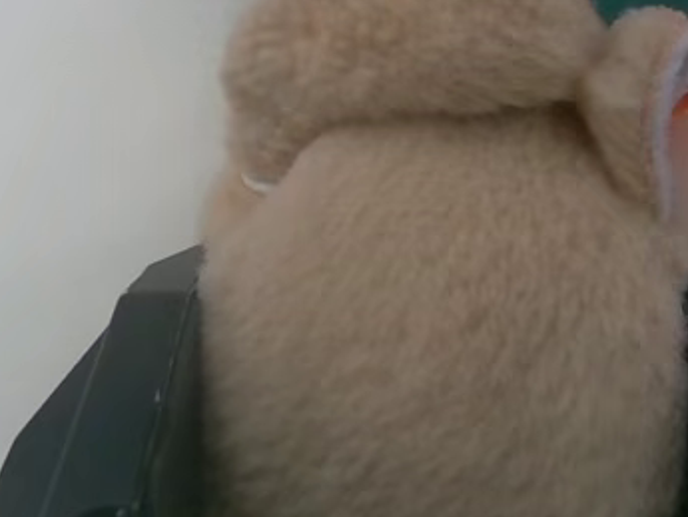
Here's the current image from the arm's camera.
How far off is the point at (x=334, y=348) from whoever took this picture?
0.069 meters

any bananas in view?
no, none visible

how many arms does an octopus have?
eight

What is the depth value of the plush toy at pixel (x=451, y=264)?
0.069 meters

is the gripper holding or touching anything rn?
Yes, it seems to be up against a tan plush toy, though I can't tell if it's gripped firmly.

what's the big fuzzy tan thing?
It looks like a plush toy with soft, short fur.

